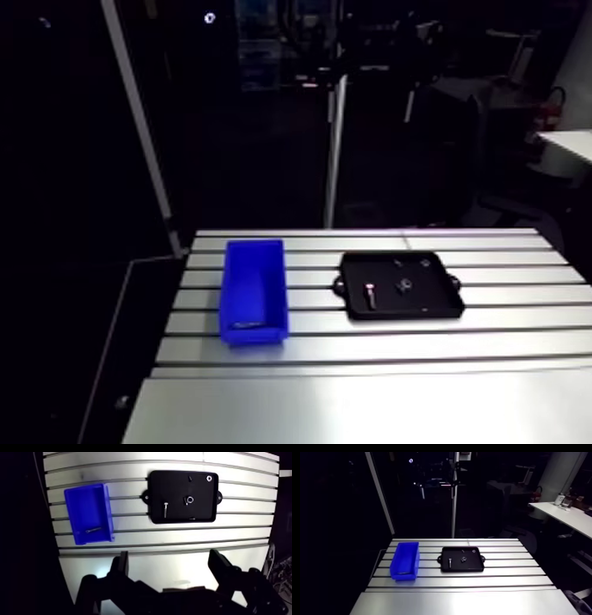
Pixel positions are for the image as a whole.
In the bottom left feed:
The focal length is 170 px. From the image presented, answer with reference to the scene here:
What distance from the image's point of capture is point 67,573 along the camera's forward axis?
53.6 centimetres

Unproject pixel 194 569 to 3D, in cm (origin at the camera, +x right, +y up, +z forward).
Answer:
(19.1, -11.8, 54.9)

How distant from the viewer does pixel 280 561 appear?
1634 millimetres

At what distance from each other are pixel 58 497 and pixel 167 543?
0.37m

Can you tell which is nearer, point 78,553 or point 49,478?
point 49,478

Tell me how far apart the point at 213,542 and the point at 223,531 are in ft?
0.16

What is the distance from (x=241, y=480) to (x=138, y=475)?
331 mm

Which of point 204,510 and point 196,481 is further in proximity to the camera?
point 204,510

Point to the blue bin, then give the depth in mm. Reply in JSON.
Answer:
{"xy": [84, 504], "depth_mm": 457}

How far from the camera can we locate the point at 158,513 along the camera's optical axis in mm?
472

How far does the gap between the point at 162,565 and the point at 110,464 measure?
0.35 metres

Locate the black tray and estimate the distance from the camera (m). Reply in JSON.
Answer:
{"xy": [174, 483], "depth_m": 0.441}

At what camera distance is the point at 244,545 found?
532 millimetres

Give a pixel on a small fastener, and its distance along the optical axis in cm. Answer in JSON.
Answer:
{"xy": [93, 530], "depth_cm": 48.1}

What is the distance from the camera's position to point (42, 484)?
438mm

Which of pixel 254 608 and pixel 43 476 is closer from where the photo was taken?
pixel 254 608

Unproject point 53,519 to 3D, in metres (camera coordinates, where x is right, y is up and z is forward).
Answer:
(-0.276, 0.049, 0.481)

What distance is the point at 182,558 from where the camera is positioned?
0.53 meters

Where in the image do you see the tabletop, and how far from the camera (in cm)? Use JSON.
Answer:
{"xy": [243, 530], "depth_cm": 50.8}

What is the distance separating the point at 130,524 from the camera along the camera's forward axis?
19.28 inches

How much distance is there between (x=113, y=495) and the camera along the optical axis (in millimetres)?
454
